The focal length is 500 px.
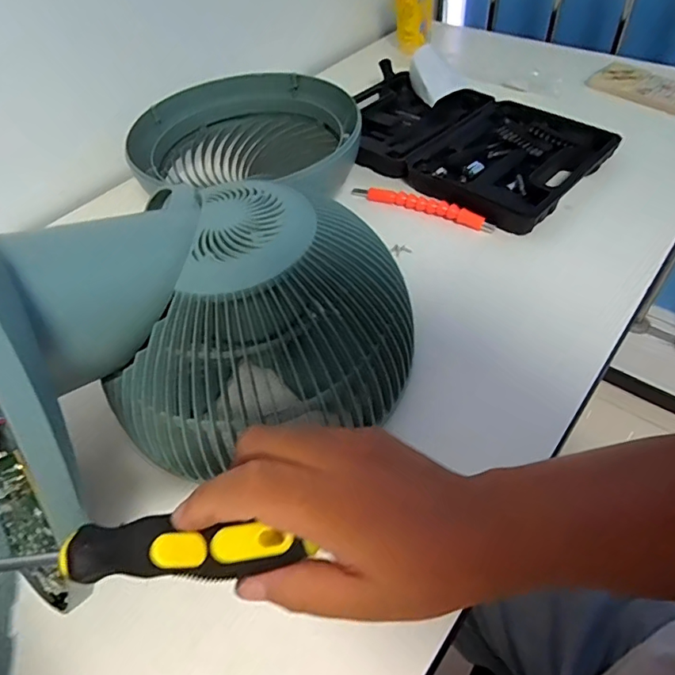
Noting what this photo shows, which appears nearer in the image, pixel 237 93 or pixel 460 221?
pixel 460 221

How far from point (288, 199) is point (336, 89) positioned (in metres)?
0.318

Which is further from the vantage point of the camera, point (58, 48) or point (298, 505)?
point (58, 48)

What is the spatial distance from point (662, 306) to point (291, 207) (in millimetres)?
1270

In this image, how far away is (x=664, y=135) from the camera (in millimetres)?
742

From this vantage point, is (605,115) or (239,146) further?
(605,115)

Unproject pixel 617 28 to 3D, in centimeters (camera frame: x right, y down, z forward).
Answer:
(56.1, -61.8, 96.2)

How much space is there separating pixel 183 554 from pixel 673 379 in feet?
4.540

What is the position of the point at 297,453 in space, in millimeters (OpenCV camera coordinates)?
(-15, 45, 197)

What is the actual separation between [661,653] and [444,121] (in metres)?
0.646

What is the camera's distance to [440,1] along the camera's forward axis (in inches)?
43.27

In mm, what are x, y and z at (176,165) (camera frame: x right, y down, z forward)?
(-197, -210, 616)

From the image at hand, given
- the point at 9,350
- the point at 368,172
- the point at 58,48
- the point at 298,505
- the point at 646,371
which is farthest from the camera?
the point at 58,48

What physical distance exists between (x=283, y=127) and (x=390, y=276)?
0.355 m

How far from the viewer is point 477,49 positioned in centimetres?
101.1

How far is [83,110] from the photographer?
169.6 centimetres

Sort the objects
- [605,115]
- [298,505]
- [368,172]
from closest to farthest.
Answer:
[298,505]
[368,172]
[605,115]

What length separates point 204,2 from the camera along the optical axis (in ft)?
5.339

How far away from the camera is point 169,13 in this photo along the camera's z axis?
1689 millimetres

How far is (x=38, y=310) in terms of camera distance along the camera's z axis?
264mm

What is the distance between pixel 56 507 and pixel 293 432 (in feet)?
0.329

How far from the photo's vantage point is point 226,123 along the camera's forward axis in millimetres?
653

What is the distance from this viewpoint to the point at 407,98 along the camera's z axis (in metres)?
0.742
